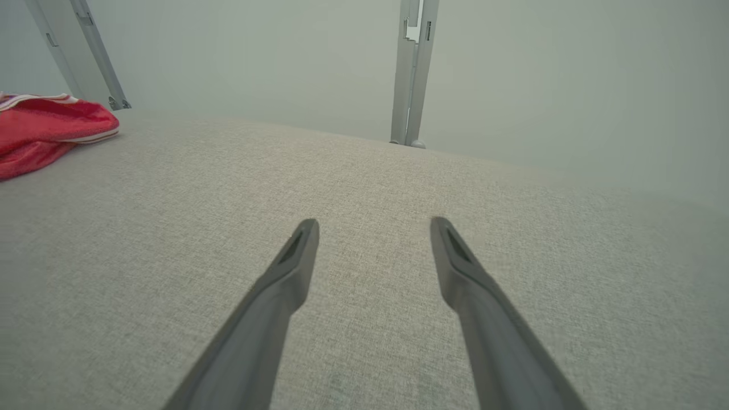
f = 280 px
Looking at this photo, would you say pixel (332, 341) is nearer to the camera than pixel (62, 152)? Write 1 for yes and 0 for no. 1
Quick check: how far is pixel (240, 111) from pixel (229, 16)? approx. 24.5 cm
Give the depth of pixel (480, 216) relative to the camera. approx. 27.2 cm
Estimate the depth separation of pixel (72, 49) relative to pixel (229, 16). approx. 14.4 cm
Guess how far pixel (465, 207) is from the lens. approx. 28.2 cm
